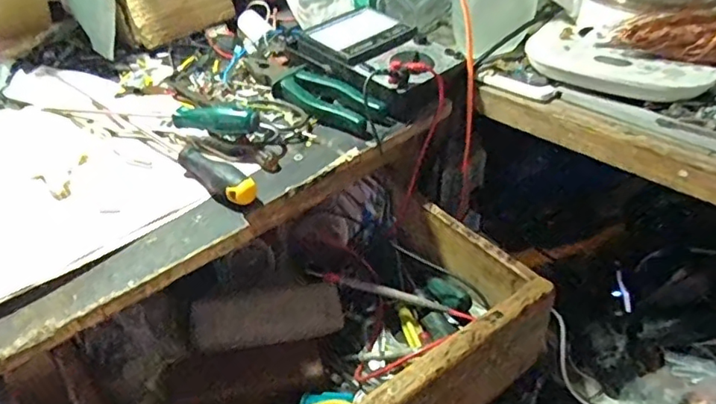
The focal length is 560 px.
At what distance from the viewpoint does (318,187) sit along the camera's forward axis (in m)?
0.53

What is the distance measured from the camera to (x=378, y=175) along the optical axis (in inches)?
25.44

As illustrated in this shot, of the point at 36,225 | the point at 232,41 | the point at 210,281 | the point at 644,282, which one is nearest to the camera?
the point at 36,225

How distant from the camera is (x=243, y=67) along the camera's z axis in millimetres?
679

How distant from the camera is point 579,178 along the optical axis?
87.7 cm

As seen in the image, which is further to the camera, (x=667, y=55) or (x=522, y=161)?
(x=522, y=161)

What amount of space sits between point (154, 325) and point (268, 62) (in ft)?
1.10

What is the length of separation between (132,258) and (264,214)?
4.71 inches

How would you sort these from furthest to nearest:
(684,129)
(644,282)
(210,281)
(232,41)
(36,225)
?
(644,282) → (232,41) → (210,281) → (684,129) → (36,225)

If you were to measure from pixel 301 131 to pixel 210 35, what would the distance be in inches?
9.74

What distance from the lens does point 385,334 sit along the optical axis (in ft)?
1.94

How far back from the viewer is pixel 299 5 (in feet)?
2.39

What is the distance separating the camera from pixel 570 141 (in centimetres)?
57.9

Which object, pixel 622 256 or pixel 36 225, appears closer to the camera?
pixel 36 225

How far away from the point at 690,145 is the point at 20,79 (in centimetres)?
73.6

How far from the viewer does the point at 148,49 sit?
0.70 meters

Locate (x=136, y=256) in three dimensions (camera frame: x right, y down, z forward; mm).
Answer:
(-186, 46, 455)

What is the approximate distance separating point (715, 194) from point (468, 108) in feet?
0.79

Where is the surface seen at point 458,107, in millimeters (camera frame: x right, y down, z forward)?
(108, -105, 643)

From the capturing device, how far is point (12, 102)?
2.089 feet

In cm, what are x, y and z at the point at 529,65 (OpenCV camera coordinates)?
(17.5, -14.3, 61.3)

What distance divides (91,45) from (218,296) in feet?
1.33

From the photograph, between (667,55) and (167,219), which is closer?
(167,219)
